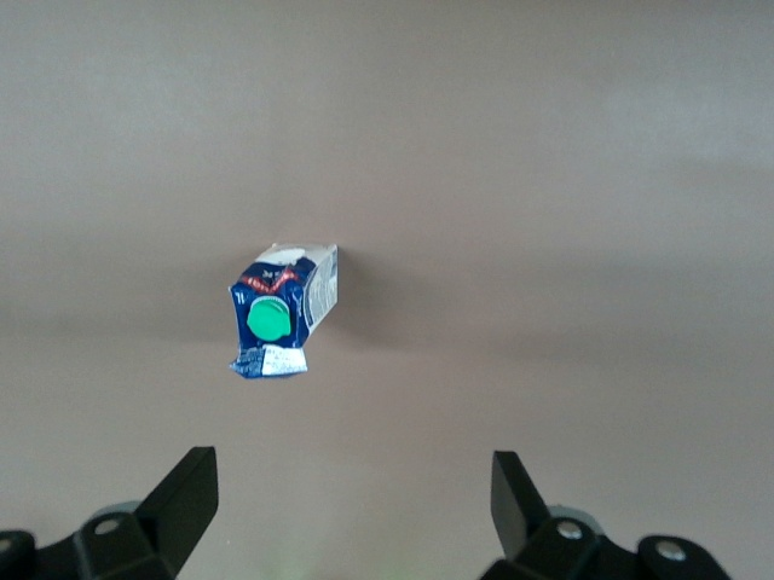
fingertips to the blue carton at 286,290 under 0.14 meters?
No
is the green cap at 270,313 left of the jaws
Yes
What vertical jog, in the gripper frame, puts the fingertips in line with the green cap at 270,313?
Up by 0.020 meters
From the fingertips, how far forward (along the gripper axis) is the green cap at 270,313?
About 0.200 meters
